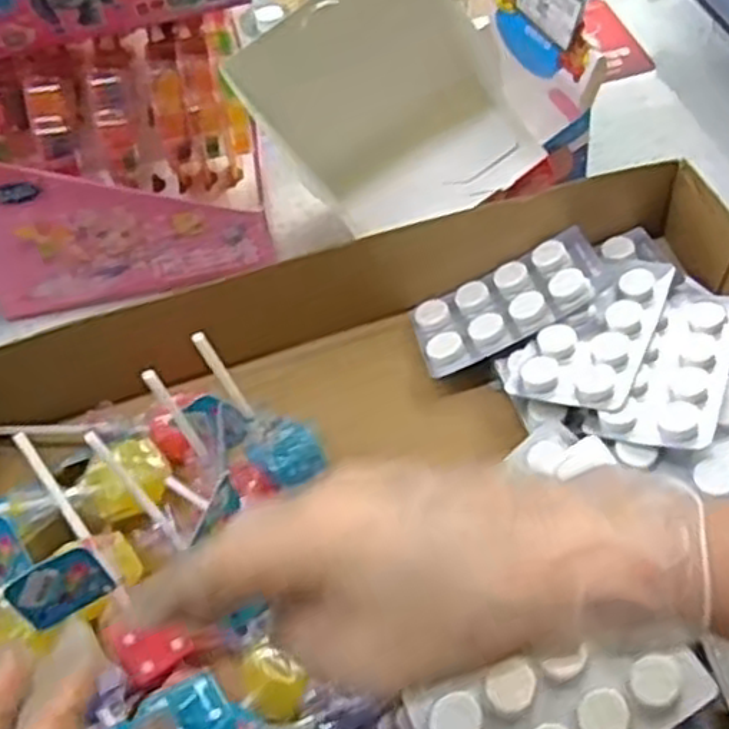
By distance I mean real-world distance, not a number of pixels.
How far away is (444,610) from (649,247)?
0.33 metres

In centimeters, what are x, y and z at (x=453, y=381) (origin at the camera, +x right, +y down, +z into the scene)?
(5.2, 0.8, 49.6)

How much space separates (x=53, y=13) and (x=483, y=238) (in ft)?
0.82

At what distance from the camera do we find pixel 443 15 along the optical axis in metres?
0.48

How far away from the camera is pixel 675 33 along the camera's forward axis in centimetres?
66.3

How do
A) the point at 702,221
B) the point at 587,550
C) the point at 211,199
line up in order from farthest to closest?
the point at 211,199, the point at 702,221, the point at 587,550

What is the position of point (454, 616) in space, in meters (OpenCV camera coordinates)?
(0.027, 0.069, 0.251)

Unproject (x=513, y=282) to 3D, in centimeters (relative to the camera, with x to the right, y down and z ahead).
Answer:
(8.7, -4.8, 49.9)

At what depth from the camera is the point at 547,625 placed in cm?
24.8

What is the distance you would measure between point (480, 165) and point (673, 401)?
197mm

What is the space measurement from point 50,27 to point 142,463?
23.0 centimetres

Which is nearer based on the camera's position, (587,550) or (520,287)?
(587,550)

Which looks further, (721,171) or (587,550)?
(721,171)

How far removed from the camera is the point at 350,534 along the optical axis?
26.4 cm

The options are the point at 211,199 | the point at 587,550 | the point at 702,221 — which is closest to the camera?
the point at 587,550

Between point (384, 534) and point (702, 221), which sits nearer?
point (384, 534)

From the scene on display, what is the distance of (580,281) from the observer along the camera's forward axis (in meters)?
0.47

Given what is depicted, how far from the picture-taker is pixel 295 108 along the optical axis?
49.8cm

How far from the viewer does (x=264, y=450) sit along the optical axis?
0.45m

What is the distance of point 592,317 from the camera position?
46.7cm

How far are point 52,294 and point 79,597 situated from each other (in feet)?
0.68

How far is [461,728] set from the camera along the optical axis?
357mm

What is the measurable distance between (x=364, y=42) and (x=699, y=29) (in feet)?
1.07
